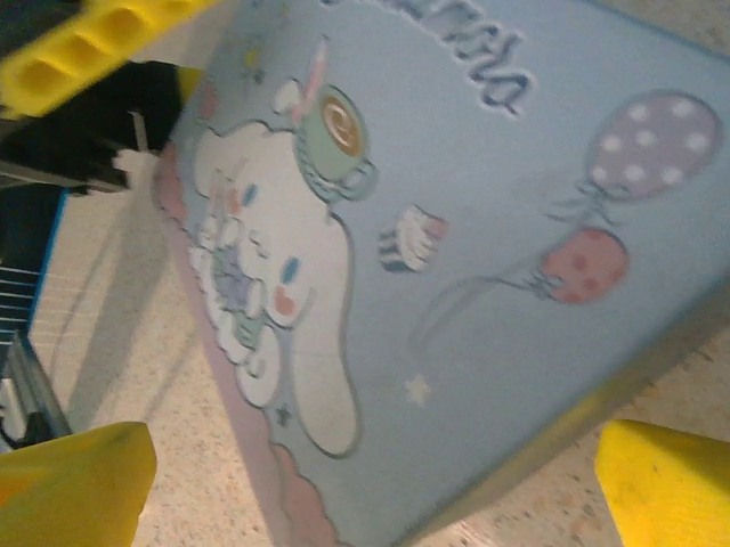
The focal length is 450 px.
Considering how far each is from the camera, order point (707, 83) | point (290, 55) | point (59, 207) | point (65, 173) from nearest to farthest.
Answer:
point (707, 83)
point (290, 55)
point (65, 173)
point (59, 207)

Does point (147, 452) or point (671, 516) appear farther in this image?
point (147, 452)

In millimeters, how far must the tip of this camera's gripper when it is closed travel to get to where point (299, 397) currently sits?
24

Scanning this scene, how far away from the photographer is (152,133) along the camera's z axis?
21.3 centimetres

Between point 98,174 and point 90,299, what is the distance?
320 millimetres

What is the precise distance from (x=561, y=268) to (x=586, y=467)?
9.0cm

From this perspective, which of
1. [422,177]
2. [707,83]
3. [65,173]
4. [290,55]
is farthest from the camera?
[65,173]

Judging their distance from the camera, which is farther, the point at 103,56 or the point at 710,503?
the point at 103,56

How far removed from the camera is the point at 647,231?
0.063 m

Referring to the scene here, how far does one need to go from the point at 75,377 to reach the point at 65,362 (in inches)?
1.77

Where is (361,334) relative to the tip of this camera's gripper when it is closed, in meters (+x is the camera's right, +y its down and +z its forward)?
(-0.003, -0.022, 0.005)

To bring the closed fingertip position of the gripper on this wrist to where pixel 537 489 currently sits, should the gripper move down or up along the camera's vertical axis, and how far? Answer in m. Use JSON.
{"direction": "down", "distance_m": 0.032}

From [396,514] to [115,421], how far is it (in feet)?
1.166

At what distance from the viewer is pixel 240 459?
24.2 centimetres

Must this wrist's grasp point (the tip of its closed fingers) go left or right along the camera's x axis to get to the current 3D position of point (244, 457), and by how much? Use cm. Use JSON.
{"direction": "left", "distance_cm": 3.4}

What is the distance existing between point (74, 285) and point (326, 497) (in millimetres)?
513

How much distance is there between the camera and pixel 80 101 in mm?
174

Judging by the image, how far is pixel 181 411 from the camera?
0.292m

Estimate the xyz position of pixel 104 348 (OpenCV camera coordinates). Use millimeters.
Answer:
(-240, 64, 406)

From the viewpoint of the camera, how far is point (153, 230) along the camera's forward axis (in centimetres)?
37.3

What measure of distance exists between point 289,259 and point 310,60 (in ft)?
0.188

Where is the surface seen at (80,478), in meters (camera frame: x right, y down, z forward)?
(-0.047, 0.033, 0.073)

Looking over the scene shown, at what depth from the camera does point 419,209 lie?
0.092m

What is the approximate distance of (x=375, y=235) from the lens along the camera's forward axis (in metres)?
0.099

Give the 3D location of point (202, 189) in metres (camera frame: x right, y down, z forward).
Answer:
(-0.059, -0.032, 0.160)

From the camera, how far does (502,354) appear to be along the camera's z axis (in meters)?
0.075

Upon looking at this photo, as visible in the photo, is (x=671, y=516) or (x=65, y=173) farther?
(x=65, y=173)
